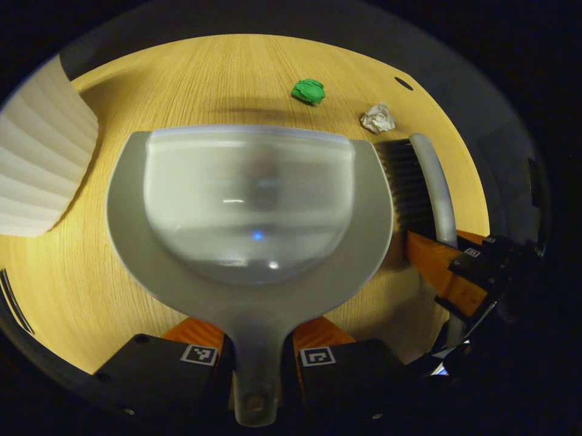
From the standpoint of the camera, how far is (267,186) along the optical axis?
15.6cm

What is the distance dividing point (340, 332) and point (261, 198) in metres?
0.123

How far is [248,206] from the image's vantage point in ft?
0.493

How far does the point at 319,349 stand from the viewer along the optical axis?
0.225 ft

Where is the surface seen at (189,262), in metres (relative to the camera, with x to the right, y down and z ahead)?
(-0.074, 0.038, 0.126)

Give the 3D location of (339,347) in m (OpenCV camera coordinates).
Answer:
(0.026, 0.066, 0.069)

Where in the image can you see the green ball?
[308,91]

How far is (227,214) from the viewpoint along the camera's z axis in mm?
145

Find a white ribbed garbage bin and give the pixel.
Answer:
(30, 172)

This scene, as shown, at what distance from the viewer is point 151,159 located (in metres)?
0.127

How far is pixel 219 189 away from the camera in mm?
145

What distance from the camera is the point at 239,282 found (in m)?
0.132

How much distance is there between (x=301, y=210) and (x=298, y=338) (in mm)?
110

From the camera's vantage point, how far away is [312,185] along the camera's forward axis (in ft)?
0.538

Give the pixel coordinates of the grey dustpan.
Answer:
(248, 206)
